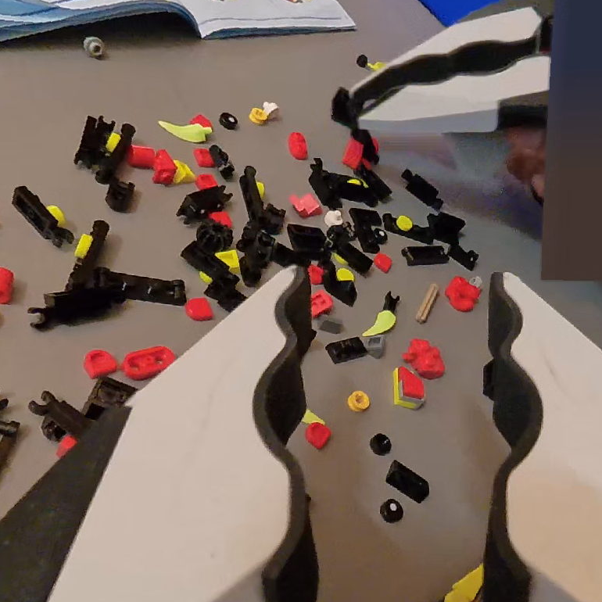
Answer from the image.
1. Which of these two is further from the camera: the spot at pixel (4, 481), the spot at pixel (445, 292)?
spot at pixel (445, 292)
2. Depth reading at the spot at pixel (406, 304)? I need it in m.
0.285
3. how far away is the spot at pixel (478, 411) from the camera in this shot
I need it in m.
0.264
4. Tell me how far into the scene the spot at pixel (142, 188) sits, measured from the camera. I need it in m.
0.256
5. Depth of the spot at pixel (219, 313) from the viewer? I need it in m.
0.236
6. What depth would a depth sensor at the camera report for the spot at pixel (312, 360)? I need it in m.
0.241
